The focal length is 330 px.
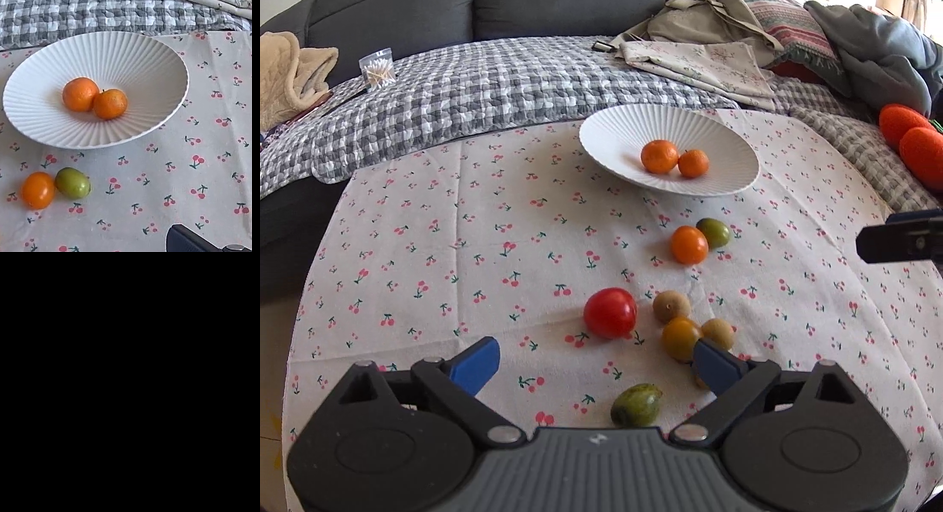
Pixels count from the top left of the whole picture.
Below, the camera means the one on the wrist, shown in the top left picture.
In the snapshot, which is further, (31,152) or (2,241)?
(31,152)

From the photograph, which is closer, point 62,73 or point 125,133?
point 125,133

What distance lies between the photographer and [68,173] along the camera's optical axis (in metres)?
0.301

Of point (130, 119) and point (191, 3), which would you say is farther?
point (191, 3)

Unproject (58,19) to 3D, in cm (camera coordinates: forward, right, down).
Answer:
(50.0, -10.4, -17.1)

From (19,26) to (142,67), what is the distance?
0.763ft

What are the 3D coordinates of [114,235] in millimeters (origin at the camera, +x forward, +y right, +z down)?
(274, -8, 94)

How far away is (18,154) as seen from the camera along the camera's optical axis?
0.351 m

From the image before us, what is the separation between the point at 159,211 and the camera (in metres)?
0.288

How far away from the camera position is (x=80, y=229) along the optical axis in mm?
280

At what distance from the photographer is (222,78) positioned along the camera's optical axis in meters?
0.419

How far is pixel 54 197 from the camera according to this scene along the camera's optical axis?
0.308 meters

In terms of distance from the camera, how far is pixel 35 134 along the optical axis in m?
0.317

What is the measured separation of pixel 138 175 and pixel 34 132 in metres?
0.112

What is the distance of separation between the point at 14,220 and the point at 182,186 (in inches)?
6.44

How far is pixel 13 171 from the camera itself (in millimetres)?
335

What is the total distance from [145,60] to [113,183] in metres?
0.172
